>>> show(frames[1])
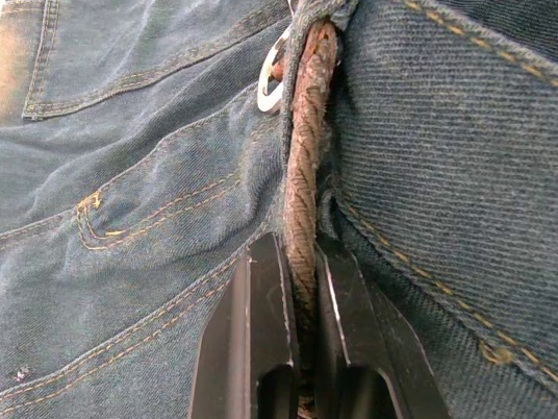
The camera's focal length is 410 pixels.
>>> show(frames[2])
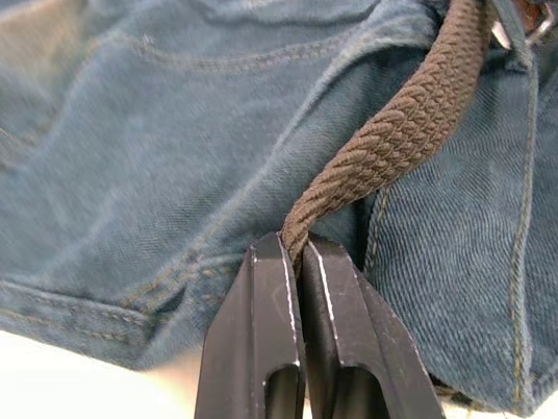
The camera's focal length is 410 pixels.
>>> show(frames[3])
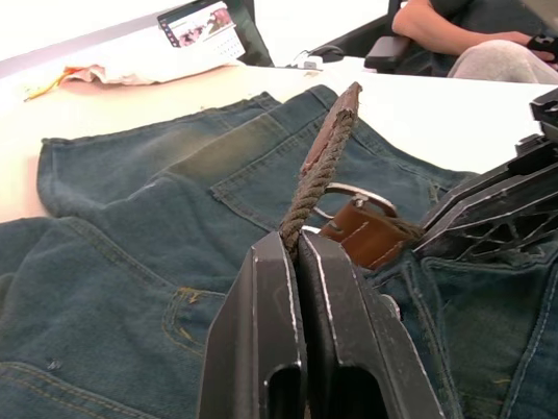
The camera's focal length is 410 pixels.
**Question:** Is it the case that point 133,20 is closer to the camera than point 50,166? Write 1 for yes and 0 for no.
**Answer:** 0

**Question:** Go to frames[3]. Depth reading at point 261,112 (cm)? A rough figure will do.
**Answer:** Roughly 47 centimeters.

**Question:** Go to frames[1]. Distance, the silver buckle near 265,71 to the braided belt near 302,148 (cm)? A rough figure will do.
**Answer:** 8 centimeters or so.

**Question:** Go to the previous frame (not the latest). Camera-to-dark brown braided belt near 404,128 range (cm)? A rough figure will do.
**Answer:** Estimated at 10 centimeters.

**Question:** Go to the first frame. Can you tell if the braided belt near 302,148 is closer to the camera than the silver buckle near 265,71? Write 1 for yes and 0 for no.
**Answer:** 1

